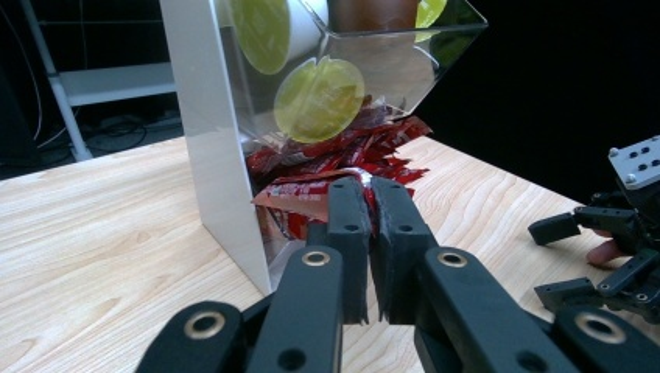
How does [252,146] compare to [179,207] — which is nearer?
[252,146]

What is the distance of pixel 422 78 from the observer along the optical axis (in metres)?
0.214

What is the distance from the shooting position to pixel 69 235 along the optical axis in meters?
0.305

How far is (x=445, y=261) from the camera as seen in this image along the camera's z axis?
0.072 m

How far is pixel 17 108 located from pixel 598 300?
1655mm

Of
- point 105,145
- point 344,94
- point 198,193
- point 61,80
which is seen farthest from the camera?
point 105,145

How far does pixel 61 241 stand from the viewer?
0.298 metres

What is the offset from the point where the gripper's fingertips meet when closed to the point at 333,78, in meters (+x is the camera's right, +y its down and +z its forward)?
(-0.008, -0.060, 0.048)

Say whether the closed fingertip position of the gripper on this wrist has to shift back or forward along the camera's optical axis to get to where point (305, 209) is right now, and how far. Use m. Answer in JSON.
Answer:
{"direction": "forward", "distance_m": 0.051}

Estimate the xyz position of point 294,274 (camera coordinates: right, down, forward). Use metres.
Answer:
(-0.007, 0.017, 0.067)

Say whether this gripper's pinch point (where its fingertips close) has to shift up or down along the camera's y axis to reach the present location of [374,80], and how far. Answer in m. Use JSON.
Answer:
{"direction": "up", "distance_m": 0.065}

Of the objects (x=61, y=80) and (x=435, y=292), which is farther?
(x=61, y=80)

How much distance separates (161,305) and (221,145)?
13.2 cm

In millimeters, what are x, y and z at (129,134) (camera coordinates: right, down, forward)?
(-1070, -281, 1794)

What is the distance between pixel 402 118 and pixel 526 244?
8.07 inches

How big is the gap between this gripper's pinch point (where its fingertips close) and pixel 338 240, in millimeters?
36

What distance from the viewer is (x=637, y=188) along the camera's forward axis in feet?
0.789

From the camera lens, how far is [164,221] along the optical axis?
330 mm

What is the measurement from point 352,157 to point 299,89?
0.225ft

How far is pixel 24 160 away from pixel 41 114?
0.965ft

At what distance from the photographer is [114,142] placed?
1719 millimetres

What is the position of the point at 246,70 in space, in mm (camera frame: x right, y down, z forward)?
(-46, -64, 186)

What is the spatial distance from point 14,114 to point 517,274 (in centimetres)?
160.8

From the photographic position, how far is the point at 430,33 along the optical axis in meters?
0.167

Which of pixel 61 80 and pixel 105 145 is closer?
pixel 61 80

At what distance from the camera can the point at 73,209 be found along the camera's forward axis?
1.100 feet

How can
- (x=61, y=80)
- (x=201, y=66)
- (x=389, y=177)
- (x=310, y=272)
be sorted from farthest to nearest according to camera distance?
1. (x=61, y=80)
2. (x=389, y=177)
3. (x=201, y=66)
4. (x=310, y=272)
